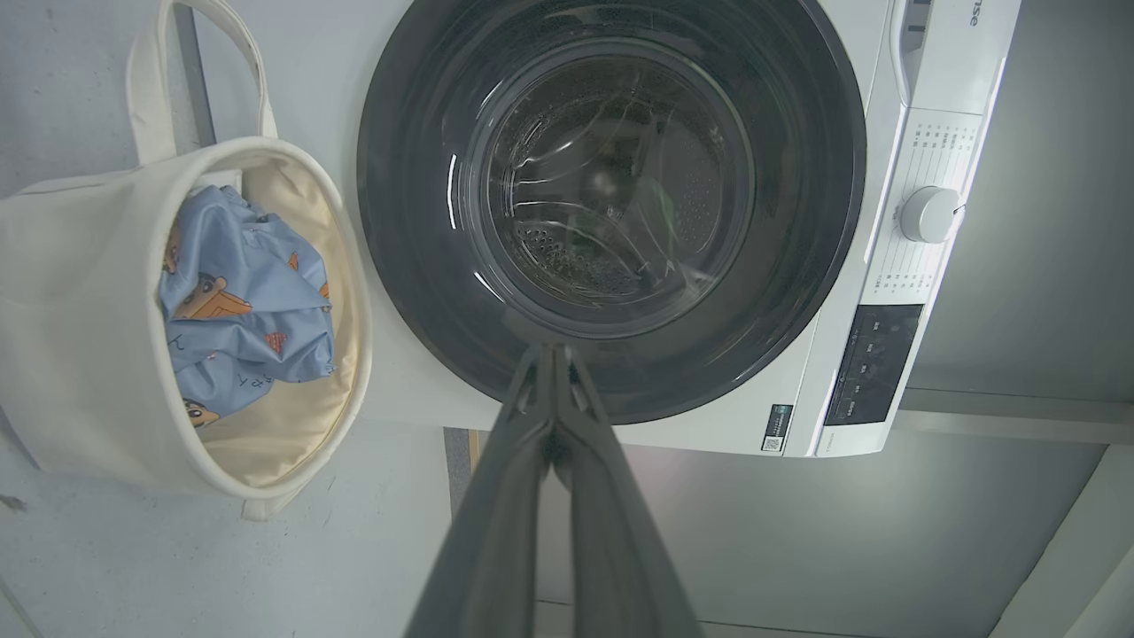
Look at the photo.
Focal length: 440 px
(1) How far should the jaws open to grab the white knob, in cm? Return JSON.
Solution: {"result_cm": 5.1}
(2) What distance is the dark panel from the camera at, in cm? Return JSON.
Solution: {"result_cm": 49.0}
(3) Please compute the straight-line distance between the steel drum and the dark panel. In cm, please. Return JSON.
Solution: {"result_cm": 37.2}
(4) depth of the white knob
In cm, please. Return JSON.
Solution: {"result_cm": 40.6}
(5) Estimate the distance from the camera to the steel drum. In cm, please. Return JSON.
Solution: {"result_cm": 49.9}
